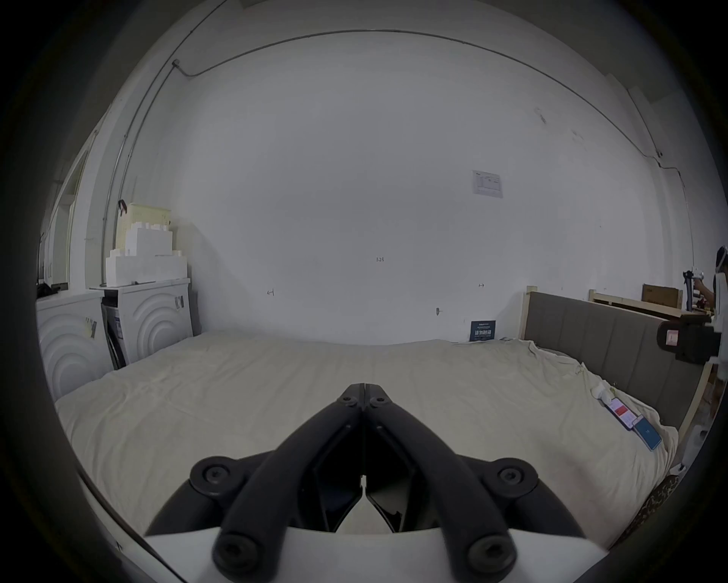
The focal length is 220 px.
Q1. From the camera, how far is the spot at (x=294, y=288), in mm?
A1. 1194

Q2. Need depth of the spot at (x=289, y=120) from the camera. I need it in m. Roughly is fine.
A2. 1.08

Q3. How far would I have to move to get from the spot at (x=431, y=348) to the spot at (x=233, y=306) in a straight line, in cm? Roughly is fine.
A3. 122

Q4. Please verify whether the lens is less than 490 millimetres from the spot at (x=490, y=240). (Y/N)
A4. N

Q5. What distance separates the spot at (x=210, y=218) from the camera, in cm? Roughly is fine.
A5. 117

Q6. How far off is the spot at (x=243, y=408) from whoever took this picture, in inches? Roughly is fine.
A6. 20

